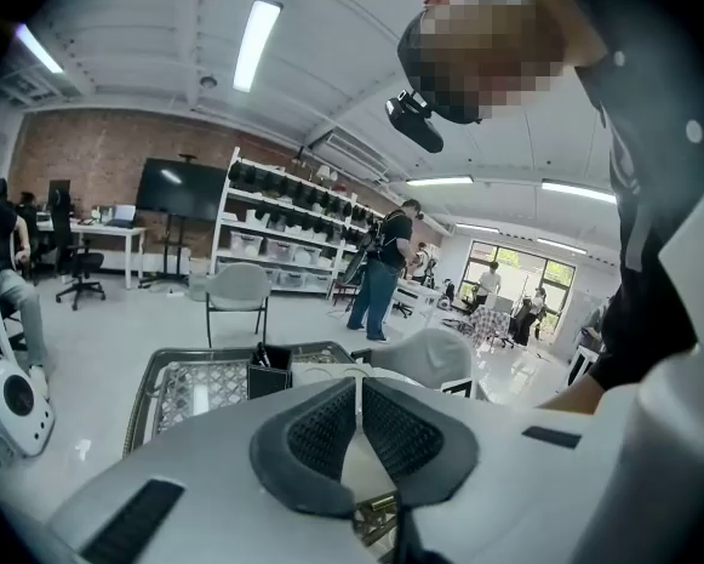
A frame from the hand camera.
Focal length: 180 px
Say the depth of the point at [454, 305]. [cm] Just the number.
534.9
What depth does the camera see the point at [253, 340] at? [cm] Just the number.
162.0
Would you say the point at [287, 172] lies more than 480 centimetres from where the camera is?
no
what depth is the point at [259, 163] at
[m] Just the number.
2.564
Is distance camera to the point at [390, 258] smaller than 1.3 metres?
no
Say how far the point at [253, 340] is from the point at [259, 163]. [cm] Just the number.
275.5
